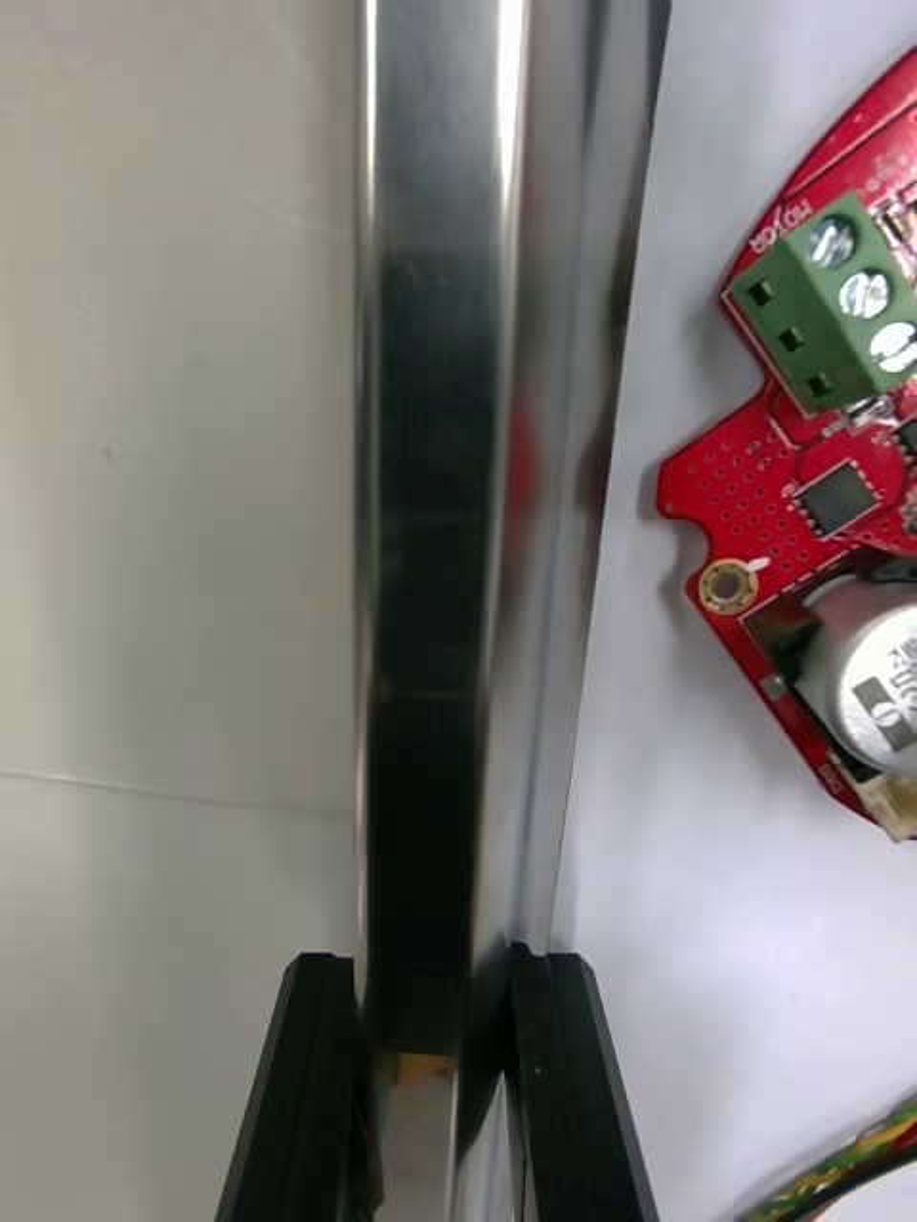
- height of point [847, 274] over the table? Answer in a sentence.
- Its height is 1.6 centimeters.
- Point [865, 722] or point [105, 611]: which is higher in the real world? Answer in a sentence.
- Point [865, 722] is higher.
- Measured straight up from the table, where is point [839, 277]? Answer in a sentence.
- It's 1.6 centimeters up.
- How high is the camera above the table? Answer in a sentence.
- The camera is at 8.5 centimeters.
